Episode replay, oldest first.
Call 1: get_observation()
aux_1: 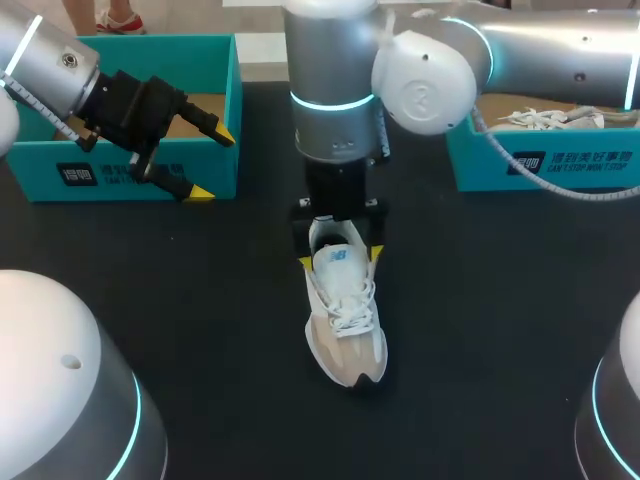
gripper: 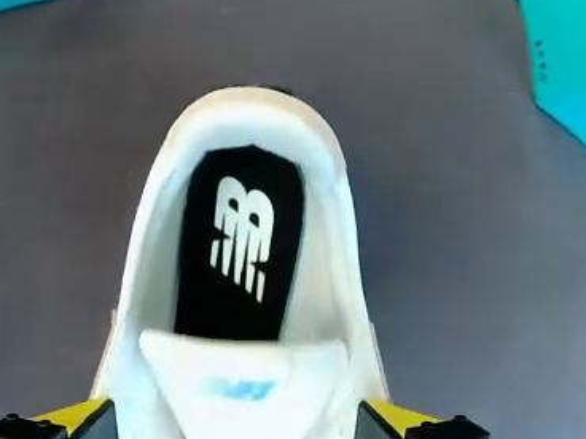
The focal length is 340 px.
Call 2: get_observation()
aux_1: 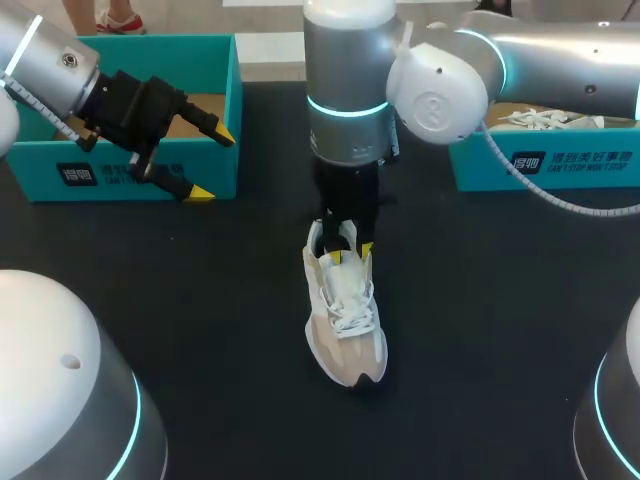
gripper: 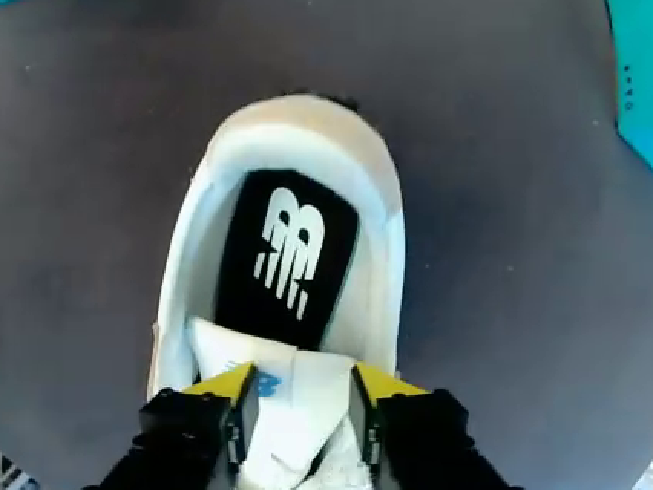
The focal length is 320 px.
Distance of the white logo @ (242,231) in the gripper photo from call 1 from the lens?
162 mm.

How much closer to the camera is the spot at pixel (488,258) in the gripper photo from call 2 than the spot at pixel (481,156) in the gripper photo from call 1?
35 mm.

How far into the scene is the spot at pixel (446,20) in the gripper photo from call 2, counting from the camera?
171 mm.

